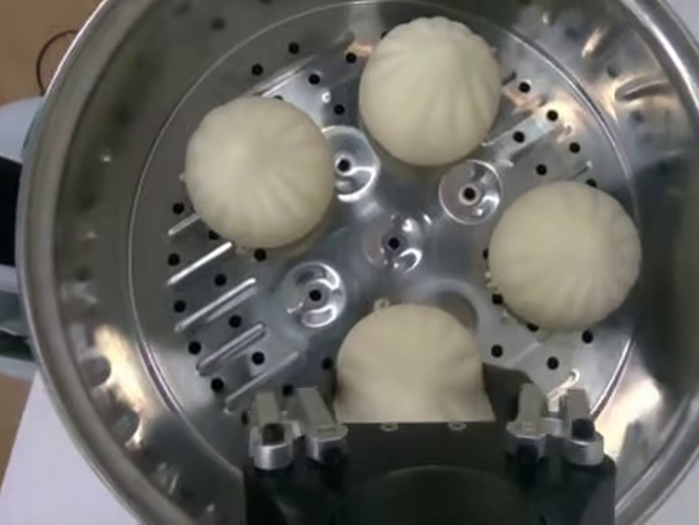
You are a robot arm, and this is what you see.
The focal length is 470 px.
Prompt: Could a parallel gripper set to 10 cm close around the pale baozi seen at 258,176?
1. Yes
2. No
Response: 1. Yes

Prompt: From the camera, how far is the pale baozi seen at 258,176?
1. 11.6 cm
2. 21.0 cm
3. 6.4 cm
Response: 2. 21.0 cm

